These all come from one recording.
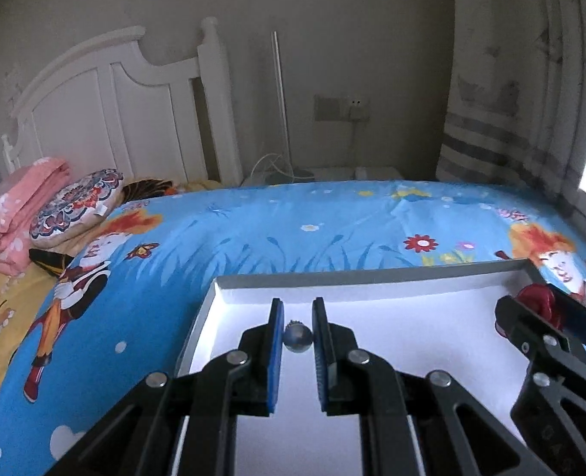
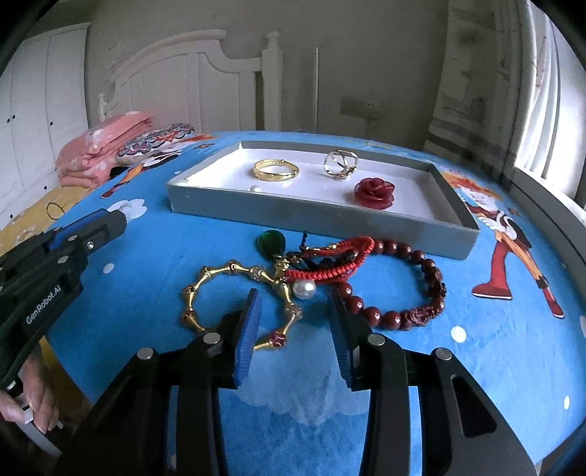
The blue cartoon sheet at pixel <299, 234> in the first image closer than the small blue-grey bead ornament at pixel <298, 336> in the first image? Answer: No.
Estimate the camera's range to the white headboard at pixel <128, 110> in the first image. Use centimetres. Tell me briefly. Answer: That's 74.6 centimeters.
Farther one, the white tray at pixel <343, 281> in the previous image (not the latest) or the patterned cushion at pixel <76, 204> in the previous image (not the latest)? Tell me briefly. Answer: The patterned cushion, I'd say.
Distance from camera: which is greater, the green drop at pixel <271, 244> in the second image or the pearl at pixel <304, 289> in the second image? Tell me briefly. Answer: The green drop is further.
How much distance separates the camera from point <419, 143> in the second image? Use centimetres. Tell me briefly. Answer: The depth is 82.9 centimeters.
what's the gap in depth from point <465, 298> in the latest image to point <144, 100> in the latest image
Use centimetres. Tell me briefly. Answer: Something like 84.1 centimeters.
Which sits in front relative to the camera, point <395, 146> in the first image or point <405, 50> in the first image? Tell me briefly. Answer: It's point <405, 50> in the first image.
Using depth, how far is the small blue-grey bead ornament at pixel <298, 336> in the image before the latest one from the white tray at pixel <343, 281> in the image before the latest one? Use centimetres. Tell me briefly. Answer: Looks like 10.4 centimeters.
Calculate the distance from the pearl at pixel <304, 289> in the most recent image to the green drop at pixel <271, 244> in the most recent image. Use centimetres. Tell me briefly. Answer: My estimate is 5.3 centimeters.
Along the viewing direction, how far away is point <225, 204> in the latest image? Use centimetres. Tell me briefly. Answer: It's about 18.9 centimeters away.
